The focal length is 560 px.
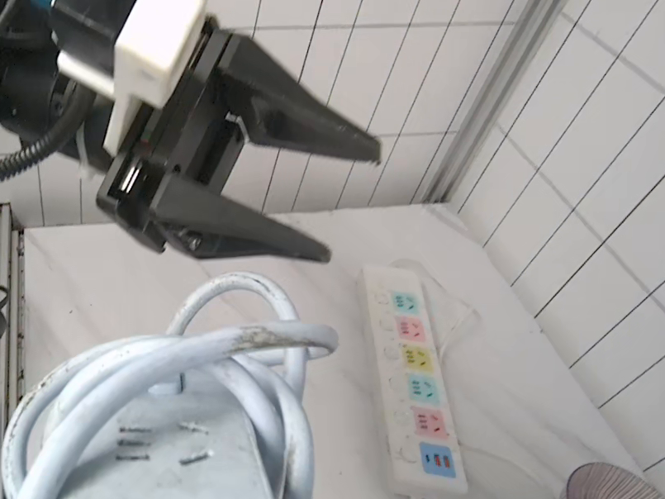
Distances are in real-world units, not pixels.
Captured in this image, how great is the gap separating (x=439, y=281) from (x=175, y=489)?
826 mm

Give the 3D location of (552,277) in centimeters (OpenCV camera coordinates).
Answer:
(28.2, 3.7, 89.0)

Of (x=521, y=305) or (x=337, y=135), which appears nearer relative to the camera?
(x=337, y=135)

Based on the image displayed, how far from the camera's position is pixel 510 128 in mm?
949

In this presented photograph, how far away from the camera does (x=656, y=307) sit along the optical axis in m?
0.772

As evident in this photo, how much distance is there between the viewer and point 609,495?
69.4 cm

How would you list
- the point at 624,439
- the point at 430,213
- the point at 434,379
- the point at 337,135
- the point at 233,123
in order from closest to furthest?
1. the point at 337,135
2. the point at 233,123
3. the point at 434,379
4. the point at 624,439
5. the point at 430,213

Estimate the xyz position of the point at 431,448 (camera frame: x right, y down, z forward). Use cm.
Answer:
(10.0, 20.5, 66.7)

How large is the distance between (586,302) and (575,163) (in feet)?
0.557

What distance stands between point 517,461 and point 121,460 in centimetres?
70.1

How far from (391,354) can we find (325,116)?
1.680ft

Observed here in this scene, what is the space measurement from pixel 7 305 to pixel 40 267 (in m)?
0.084

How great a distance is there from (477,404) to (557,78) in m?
0.423

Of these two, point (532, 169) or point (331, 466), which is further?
point (532, 169)

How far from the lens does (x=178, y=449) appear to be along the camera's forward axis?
10.8 cm

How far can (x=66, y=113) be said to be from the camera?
0.265 meters

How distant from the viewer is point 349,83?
84.2 cm

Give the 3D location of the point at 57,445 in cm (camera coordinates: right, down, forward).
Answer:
(-5.2, 3.5, 9.5)

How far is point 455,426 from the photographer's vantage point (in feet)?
2.415

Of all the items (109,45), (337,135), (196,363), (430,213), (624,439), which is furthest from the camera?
(430,213)

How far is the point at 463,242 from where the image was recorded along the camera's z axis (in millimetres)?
985

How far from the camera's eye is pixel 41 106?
0.285 meters

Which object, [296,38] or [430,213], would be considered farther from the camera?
[430,213]
